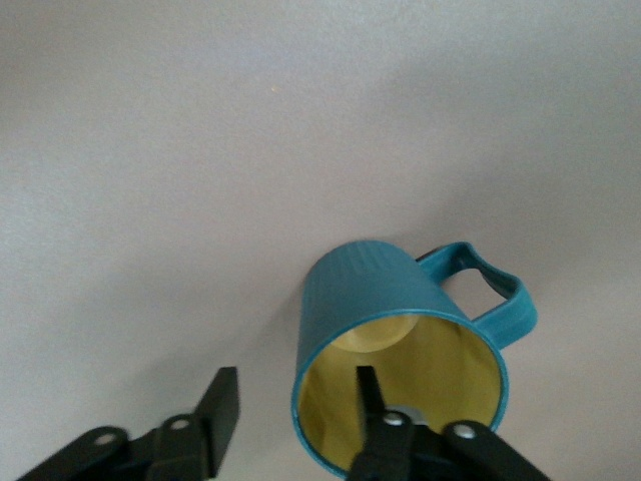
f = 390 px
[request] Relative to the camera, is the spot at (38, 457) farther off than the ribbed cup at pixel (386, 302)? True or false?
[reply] True
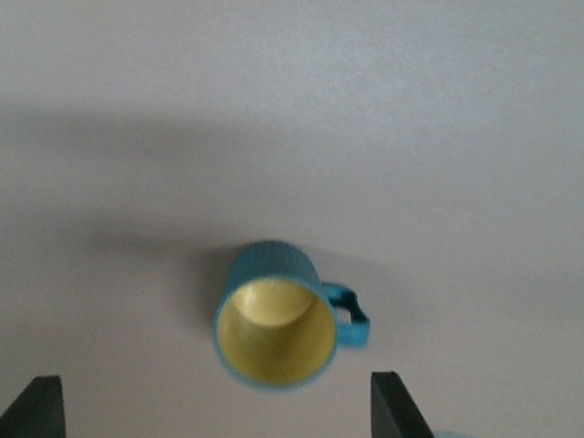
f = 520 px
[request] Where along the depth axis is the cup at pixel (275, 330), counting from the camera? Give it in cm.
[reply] 43.4 cm, roughly.
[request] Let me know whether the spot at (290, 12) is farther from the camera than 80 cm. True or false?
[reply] False
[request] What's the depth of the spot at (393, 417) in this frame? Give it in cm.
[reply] 12.8 cm.
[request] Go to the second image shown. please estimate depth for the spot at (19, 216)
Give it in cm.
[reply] It's 41.3 cm away.
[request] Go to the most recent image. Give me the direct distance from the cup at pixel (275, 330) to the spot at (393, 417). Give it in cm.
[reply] It comes to 31.2 cm.
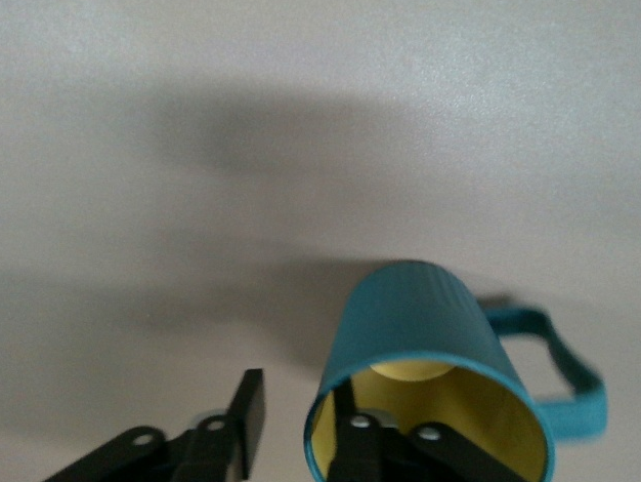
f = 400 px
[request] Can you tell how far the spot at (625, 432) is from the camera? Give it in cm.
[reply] Maybe 22.8 cm.
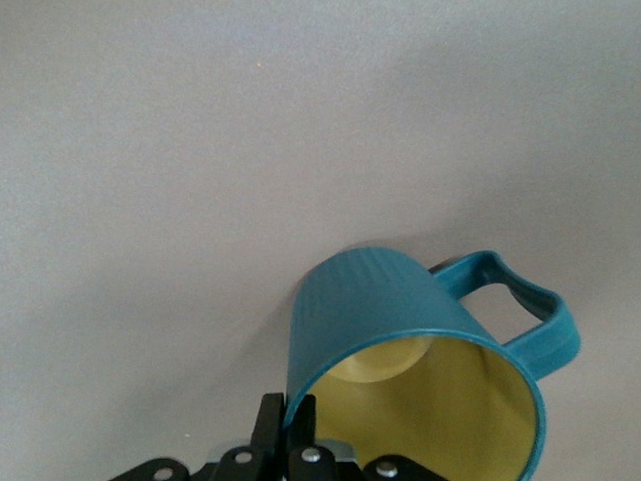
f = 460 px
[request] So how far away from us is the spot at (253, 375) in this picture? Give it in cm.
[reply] The depth is 24.4 cm.
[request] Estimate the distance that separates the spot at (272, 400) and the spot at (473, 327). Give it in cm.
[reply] Best guess: 7.0 cm.
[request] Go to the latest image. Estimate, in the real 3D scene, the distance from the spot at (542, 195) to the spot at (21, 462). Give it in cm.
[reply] Roughly 31.6 cm.
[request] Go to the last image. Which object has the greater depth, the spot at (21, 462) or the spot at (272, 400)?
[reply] The spot at (21, 462) is further away.
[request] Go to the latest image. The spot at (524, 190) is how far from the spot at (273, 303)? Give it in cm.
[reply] Close to 13.6 cm.
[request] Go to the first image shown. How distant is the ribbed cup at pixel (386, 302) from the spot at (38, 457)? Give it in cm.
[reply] Roughly 27.3 cm.
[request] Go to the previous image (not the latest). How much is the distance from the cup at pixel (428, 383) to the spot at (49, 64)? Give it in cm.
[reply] Straight line: 26.3 cm.
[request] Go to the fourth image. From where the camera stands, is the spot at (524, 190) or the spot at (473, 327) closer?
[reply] It's the spot at (473, 327).
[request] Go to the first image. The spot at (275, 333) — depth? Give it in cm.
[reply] 23.9 cm or so.
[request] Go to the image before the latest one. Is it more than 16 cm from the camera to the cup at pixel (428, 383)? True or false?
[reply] True
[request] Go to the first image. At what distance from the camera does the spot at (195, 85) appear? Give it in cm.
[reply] It's about 19.4 cm away.
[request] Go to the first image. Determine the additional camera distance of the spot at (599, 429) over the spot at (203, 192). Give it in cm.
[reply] by 5.8 cm
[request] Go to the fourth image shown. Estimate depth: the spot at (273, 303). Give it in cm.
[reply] Roughly 23.3 cm.
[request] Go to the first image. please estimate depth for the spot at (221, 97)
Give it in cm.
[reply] The camera is 19.6 cm from the spot at (221, 97).
